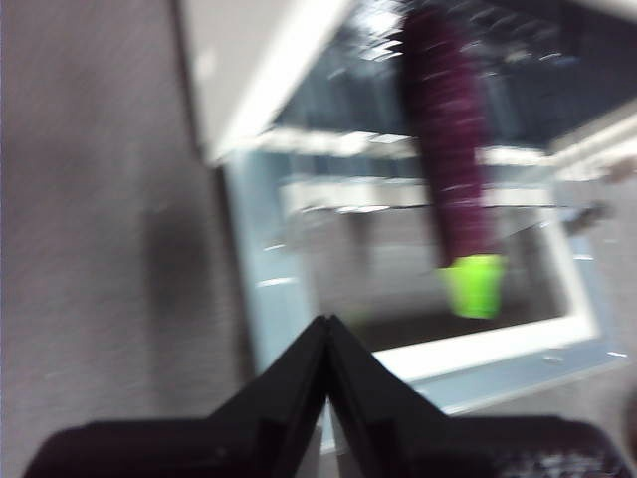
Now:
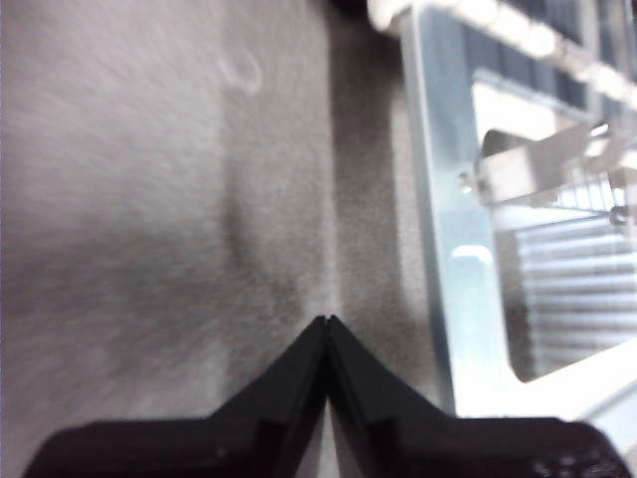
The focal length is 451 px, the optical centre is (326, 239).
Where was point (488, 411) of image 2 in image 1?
hidden
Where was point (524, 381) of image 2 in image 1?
hidden
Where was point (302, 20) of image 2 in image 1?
[194, 163]
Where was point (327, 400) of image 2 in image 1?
on the gripper
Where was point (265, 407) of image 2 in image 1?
on the gripper
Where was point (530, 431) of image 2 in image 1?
on the gripper
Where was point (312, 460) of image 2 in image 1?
on the gripper
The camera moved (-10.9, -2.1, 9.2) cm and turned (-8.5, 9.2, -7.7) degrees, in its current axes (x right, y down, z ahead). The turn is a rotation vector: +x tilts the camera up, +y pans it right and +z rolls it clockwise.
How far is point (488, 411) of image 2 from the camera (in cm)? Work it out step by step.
In image 1: hidden, so can't triangulate
Depth ≈ 13.5 cm
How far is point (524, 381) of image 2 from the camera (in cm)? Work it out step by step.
In image 1: hidden, so can't triangulate
Depth ≈ 15.7 cm
